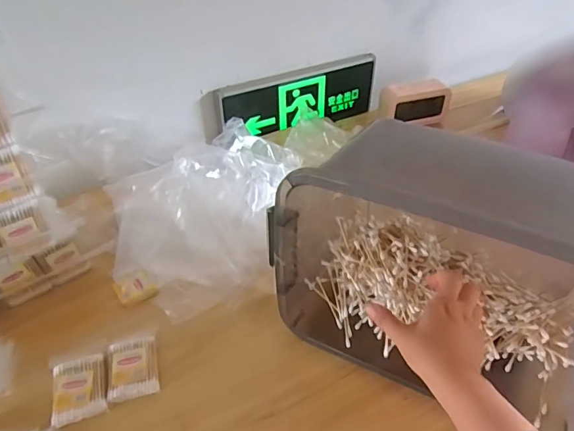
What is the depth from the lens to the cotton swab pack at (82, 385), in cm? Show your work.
Opposite edges: (78, 356), (77, 421)
Physical span across the line of sight ~ 7.6 cm
Apparent span = sqrt((78 - 77)**2 + (421 - 356)**2) = 65 px
Focal length ~ 460 px
Distance from the camera = focal length * physical span / apparent span = 460 * 7.6 / 65 = 53.8 cm
